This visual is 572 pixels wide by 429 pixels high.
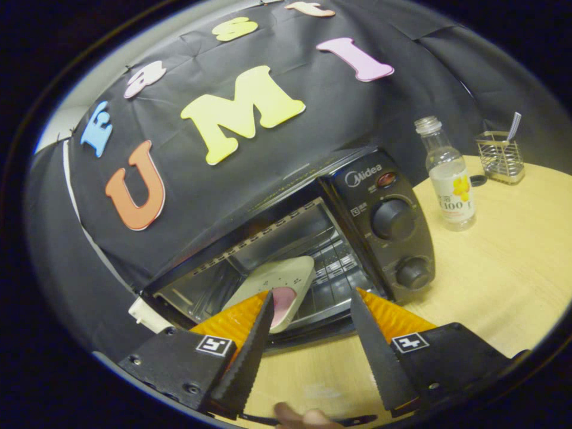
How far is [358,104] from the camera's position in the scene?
0.465 meters

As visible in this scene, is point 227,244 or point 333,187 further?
point 227,244

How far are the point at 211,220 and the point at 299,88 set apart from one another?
538 mm

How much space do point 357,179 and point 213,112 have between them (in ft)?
1.877

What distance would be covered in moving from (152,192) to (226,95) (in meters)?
0.446

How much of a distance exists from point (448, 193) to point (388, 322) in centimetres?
23.2

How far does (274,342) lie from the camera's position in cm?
20.7

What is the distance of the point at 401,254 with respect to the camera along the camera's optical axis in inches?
5.79

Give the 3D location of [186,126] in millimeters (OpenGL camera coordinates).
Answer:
(-337, 324, -509)

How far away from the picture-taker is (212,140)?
0.520 metres

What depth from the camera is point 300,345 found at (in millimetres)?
189

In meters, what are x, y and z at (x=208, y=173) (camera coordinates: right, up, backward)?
(-0.237, 0.142, -0.542)

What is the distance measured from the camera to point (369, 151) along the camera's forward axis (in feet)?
0.413

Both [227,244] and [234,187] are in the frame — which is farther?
[234,187]

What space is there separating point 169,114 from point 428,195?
2.760 ft

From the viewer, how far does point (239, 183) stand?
21.63 inches

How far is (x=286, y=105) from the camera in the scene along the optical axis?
1.591 feet

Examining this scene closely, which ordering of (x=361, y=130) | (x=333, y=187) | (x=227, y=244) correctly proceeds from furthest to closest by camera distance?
(x=361, y=130) > (x=227, y=244) > (x=333, y=187)

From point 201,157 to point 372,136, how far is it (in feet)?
1.705

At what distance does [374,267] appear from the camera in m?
0.160

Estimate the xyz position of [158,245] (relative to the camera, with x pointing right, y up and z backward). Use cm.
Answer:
(-49.2, -12.7, -61.3)

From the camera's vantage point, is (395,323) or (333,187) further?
(333,187)

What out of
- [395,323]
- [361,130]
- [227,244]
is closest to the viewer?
[395,323]
